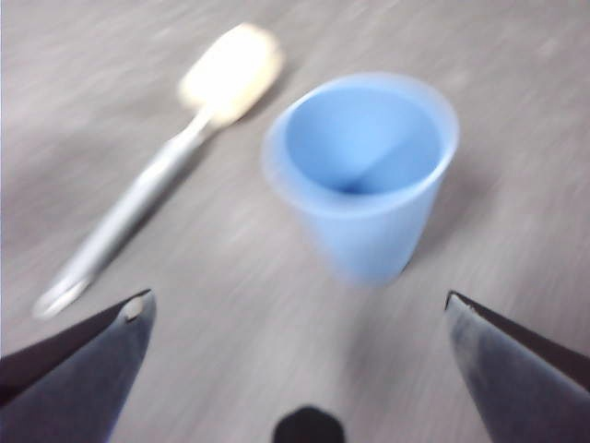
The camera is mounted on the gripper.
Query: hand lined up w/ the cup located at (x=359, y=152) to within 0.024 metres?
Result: No
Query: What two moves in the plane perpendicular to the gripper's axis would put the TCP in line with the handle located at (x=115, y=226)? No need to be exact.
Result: Shift 13 centimetres left and 4 centimetres down.
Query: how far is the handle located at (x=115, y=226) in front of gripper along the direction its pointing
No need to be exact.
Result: That'd be 16 centimetres.
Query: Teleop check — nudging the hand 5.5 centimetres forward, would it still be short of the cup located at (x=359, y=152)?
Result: Yes
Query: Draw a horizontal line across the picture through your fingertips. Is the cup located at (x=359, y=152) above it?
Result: Yes.
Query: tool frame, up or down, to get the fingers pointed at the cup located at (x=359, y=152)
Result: Shift up.
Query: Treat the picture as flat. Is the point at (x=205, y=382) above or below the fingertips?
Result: The point at (x=205, y=382) appears below the fingertips in the picture.
